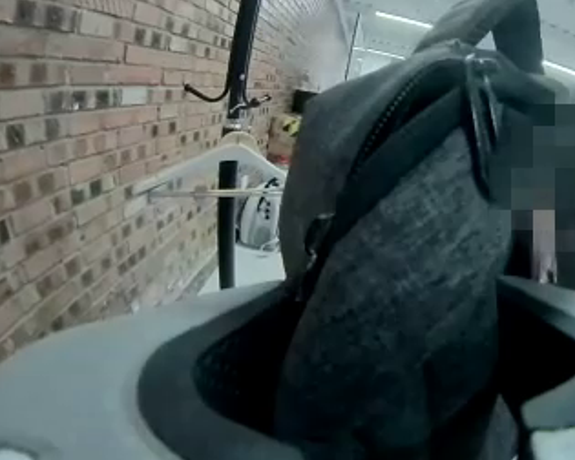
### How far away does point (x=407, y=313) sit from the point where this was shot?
0.3ft

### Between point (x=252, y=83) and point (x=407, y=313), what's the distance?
5.9ft

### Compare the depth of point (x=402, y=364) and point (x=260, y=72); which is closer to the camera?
point (x=402, y=364)

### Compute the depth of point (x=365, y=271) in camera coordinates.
0.3ft

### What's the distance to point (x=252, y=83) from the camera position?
5.2ft

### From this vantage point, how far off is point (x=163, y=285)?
4.2ft

